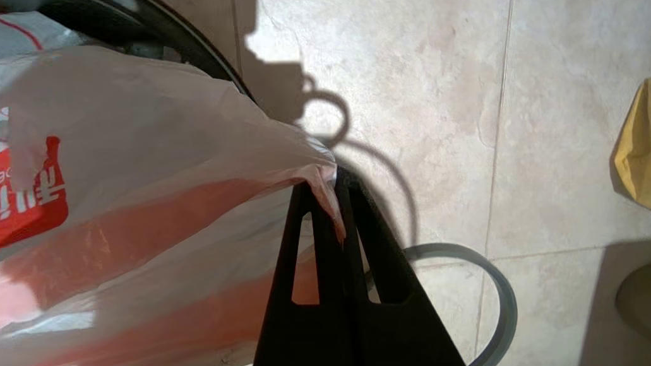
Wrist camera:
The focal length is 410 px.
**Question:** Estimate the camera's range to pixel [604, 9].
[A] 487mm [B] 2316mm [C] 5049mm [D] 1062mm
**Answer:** [A]

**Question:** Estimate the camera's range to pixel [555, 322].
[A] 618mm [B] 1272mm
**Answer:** [A]

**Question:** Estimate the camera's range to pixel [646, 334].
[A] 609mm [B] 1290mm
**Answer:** [A]

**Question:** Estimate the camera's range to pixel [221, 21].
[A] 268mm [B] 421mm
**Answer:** [B]

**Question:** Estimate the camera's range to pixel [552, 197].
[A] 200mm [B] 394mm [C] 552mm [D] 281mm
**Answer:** [C]

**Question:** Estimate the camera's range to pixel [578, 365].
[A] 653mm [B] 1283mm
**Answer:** [A]

